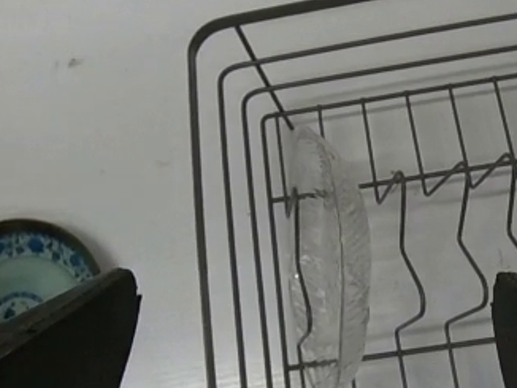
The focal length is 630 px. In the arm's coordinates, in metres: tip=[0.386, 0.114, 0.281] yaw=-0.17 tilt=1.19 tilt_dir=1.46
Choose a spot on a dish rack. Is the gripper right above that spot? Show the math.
Dish rack: at (500, 103)
Going straight down, the gripper lands at: (391, 360)
Offset right in the picture ≈ 0.080 m
Offset up in the picture ≈ 0.173 m
Picture right, in the arm's axes = (cos(yaw), sin(yaw)) = (cos(-0.17), sin(-0.17)) = (0.986, -0.169)
Picture up, in the arm's axes = (-sin(yaw), cos(yaw)) = (0.169, 0.986)
Move = offset right × picture right + offset up × picture up = 0.080 × (0.986, -0.169) + 0.173 × (0.169, 0.986) = (0.108, 0.157) m
New position = tip + move = (0.386, 0.114) + (0.108, 0.157) = (0.494, 0.271) m
Length of the move = √(0.108² + 0.157²) = 0.191 m
Lined up (within 0.02 m)? 0.191 ≥ 0.02, so no
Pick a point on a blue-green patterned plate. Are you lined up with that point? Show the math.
Blue-green patterned plate: at (13, 265)
Going straight down, the gripper lands at: (391, 360)
Offset right in the picture ≈ -0.267 m
Offset up in the picture ≈ 0.066 m
Picture right, in the arm's axes = (cos(yaw), sin(yaw)) = (cos(-0.17), sin(-0.17)) = (0.986, -0.169)
Picture up, in the arm's axes = (-sin(yaw), cos(yaw)) = (0.169, 0.986)
Move = offset right × picture right + offset up × picture up = -0.267 × (0.986, -0.169) + 0.066 × (0.169, 0.986) = (-0.252, 0.110) m
New position = tip + move = (0.386, 0.114) + (-0.252, 0.110) = (0.134, 0.224) m
Length of the move = √((-0.252)² + 0.110²) = 0.275 m
Lined up (within 0.02 m)? 0.275 ≥ 0.02, so no
